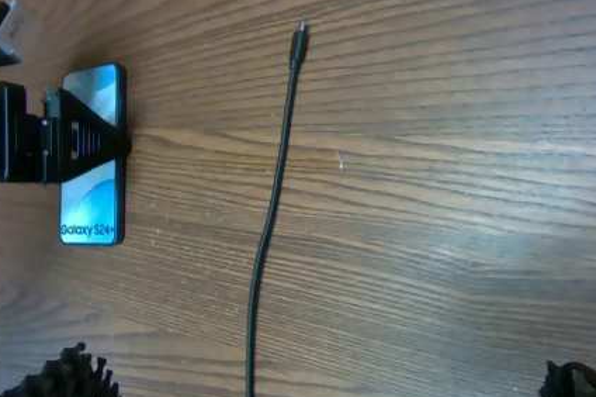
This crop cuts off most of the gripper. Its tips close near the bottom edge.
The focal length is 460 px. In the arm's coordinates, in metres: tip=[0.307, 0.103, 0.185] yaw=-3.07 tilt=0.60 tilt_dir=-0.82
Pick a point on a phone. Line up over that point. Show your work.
Phone: at (93, 192)
Where the gripper would land: (462, 282)
Gap right in the image ≈ -0.309 m
Gap up in the image ≈ 0.062 m
Image right, in the arm's axes = (cos(yaw), sin(yaw)) = (cos(-3.07), sin(-3.07)) = (-0.997, -0.072)
Image up, in the arm's axes = (-sin(yaw), cos(yaw)) = (0.072, -0.997)
Move = gap right · image right + gap up · image up = -0.309 · (-0.997, -0.072) + 0.062 · (0.072, -0.997) = (0.313, -0.040) m
New position = tip + move = (0.307, 0.103) + (0.313, -0.040) = (0.620, 0.063) m
Distance to move = √(0.313² + (-0.040)²) = 0.316 m
Lined up already (within 0.02 m)? 0.316 ≥ 0.02, so no
